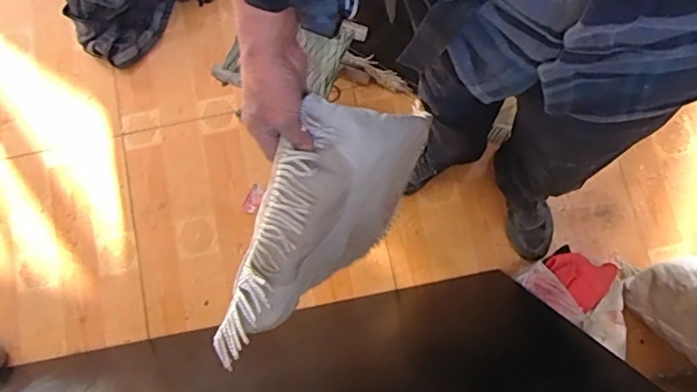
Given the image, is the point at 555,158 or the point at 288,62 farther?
the point at 555,158

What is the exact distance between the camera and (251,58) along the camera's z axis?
47.9 centimetres

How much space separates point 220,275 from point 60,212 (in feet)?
1.409

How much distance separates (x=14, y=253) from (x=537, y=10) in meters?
1.349

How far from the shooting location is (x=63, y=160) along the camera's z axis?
135.3 centimetres

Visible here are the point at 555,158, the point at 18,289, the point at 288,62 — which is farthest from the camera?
the point at 18,289

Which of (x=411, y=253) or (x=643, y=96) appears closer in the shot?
(x=643, y=96)

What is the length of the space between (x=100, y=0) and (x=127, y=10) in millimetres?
63

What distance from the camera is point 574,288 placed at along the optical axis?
1074 millimetres

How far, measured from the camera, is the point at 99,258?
4.282 ft

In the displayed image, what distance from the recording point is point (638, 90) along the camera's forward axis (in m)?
0.490

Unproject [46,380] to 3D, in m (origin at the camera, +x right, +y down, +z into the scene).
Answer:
(-0.630, 0.384, 1.111)

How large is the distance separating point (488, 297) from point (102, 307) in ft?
2.965

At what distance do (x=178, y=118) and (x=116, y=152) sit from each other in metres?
0.173

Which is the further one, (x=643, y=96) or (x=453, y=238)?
(x=453, y=238)

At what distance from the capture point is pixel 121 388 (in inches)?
39.27

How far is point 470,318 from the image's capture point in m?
1.127

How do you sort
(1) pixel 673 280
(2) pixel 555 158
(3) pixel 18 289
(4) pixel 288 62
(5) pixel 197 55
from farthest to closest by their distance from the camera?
(5) pixel 197 55, (3) pixel 18 289, (1) pixel 673 280, (2) pixel 555 158, (4) pixel 288 62

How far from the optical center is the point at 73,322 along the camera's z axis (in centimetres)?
126.1

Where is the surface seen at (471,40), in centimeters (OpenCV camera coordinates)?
(11.3, -14.3, 49.0)

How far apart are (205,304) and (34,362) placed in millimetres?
403

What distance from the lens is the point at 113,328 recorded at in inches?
49.77

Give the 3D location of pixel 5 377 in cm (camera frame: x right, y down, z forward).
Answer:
(-77.3, 40.9, 120.4)
